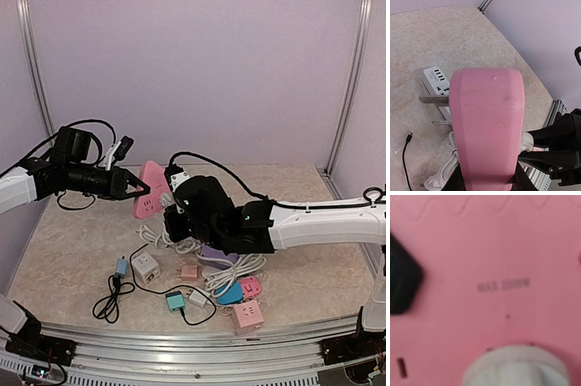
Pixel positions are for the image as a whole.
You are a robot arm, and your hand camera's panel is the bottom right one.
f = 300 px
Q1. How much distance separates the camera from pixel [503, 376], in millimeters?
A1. 78 millimeters

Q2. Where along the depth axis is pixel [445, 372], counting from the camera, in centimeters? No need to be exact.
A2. 9 centimeters

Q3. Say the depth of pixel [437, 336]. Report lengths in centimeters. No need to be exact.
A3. 9 centimeters

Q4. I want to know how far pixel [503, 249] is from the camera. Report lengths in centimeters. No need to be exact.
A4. 8 centimeters

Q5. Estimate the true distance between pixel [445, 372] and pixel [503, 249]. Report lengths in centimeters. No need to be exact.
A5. 4 centimeters

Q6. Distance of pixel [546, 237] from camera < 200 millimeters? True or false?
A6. True

